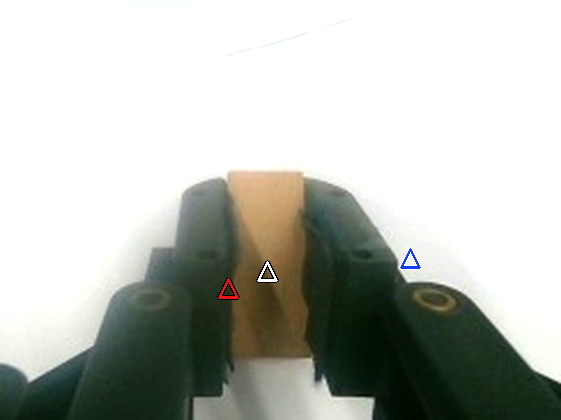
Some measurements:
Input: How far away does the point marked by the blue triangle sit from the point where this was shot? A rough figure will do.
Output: approximately 12 cm
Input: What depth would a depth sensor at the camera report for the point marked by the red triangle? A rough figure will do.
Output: approximately 8 cm
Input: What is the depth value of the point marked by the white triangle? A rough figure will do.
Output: approximately 9 cm
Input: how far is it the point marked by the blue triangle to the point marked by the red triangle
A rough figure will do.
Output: approximately 6 cm
